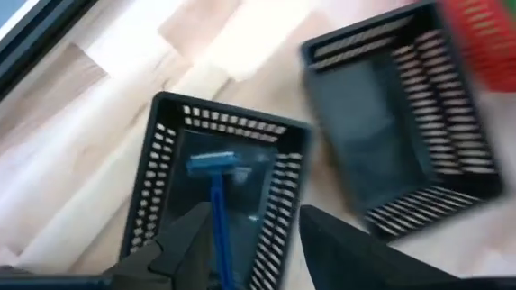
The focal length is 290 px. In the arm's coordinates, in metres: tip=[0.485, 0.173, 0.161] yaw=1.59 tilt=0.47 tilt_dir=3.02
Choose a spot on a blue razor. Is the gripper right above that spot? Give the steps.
Blue razor: pixel (220, 212)
Going straight down, the gripper lands at: (231, 206)
Gap right in the picture ≈ -0.010 m
Gap up in the picture ≈ -0.004 m
Picture right, in the arm's axes = (cos(yaw), sin(yaw)) = (cos(1.59), sin(1.59)) = (-0.019, 1.000)
Picture up, in the arm's axes = (-sin(yaw), cos(yaw)) = (-1.000, -0.019)
Move = gap right × picture right + gap up × picture up = -0.010 × (-0.019, 1.000) + (-0.004) × (-1.000, -0.019) = (0.004, -0.010) m
Target = tip + move = (0.485, 0.173) + (0.004, -0.010) = (0.489, 0.163) m
Length of the move = √(0.004² + (-0.010)²) = 0.011 m
Lined up (within 0.02 m)? 0.011 < 0.02, so yes
